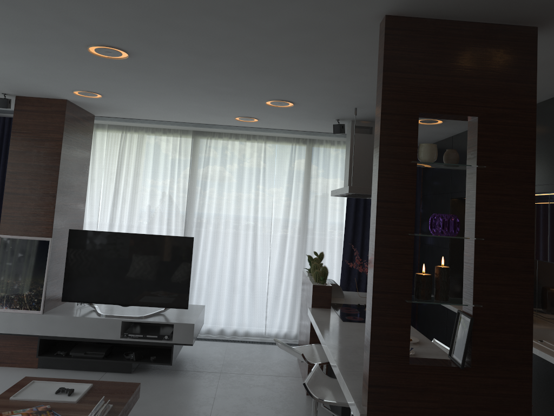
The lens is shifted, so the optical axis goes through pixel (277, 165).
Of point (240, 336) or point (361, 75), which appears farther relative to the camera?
point (240, 336)

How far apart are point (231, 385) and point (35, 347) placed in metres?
1.87

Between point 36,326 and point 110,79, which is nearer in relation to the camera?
point 110,79

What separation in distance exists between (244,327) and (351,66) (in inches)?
160

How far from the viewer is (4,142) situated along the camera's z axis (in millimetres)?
5991

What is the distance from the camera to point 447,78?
2216 millimetres

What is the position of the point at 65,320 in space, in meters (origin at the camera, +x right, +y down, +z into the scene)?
(-1.96, 1.44, 4.44)

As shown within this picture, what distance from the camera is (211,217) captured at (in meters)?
6.13

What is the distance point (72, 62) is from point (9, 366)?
2.99 m

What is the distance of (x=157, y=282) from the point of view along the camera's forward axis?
470cm

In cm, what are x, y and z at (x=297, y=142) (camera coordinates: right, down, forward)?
(27, -29, 625)

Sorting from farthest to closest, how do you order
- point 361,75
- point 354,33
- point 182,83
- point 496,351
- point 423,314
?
1. point 423,314
2. point 182,83
3. point 361,75
4. point 354,33
5. point 496,351

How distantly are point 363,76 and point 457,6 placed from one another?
1.17m

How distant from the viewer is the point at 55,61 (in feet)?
11.1

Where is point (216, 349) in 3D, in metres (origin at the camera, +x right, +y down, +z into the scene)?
(-0.69, 2.08, 5.41)

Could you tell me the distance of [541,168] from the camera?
352 centimetres

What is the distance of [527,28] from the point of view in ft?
7.39

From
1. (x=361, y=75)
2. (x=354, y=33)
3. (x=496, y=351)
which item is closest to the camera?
(x=496, y=351)

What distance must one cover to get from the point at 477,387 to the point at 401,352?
367 millimetres

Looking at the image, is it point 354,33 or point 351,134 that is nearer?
point 354,33

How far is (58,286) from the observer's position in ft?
15.7

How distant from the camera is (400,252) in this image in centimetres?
213

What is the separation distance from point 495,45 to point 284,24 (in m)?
1.01
